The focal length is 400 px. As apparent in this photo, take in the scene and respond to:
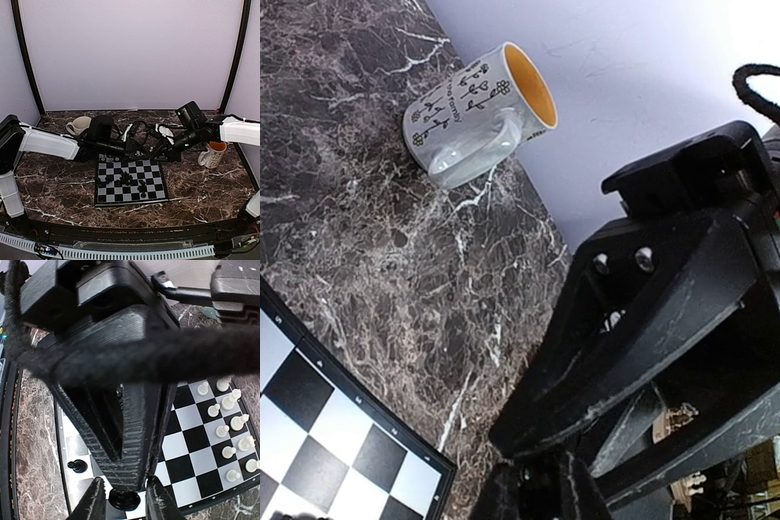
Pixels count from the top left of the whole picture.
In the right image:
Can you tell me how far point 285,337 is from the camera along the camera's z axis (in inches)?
7.15

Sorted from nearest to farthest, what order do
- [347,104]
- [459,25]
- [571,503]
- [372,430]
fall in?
[571,503] → [372,430] → [347,104] → [459,25]

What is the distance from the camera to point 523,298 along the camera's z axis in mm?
439

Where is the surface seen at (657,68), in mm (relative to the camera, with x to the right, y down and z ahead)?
(192, -272, 500)

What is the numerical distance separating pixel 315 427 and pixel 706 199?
0.205 m

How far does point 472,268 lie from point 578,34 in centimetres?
37.0

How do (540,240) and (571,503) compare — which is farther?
(540,240)

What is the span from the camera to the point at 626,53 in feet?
1.639

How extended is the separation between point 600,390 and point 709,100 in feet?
1.817

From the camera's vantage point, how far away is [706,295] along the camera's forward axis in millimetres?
85

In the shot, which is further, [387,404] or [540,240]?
[540,240]

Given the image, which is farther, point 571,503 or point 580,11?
point 580,11

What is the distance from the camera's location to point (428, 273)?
0.322 metres

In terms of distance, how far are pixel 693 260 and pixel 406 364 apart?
23.2cm

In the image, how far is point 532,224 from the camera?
0.521 meters

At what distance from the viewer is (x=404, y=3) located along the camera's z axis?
16.27 inches

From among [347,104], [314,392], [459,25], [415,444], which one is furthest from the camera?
[459,25]

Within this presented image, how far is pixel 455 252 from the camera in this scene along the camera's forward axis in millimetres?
361

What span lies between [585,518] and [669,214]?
3.40 inches

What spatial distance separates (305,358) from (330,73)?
0.754 ft

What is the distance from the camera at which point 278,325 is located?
0.180 metres

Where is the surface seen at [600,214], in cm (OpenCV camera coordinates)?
(13.2, -7.5, 64.3)

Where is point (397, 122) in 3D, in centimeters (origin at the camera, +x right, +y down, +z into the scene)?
(-11.3, -12.6, 34.5)
